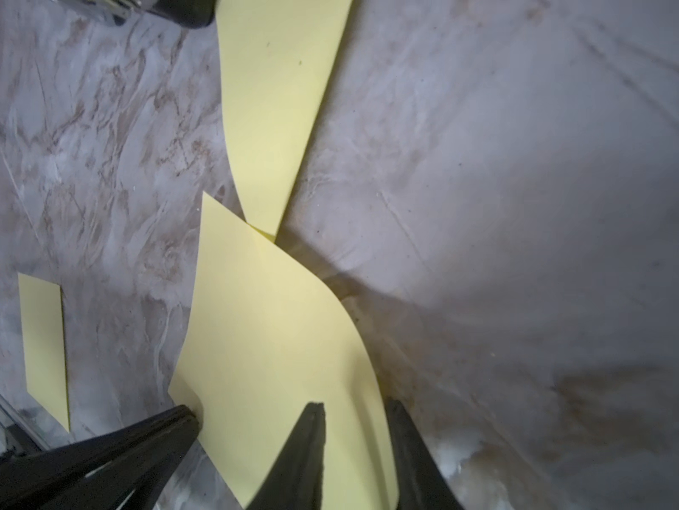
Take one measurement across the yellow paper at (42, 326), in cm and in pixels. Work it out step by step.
True size ≈ 14.3 cm
Edge pixels: (39, 279), (48, 412)
Size in pixels = √((48 - 39)² + (412 - 279)²) = 133 px
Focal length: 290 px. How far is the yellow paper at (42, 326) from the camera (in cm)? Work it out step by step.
Distance from the camera = focal length · true size / size in pixels = 290 · 14.3 / 133 = 31.2 cm
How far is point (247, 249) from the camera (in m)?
0.144
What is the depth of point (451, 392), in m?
0.103
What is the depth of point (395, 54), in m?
0.105
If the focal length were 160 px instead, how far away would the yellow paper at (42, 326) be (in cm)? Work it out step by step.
Distance from the camera = focal length · true size / size in pixels = 160 · 14.3 / 133 = 17.2 cm
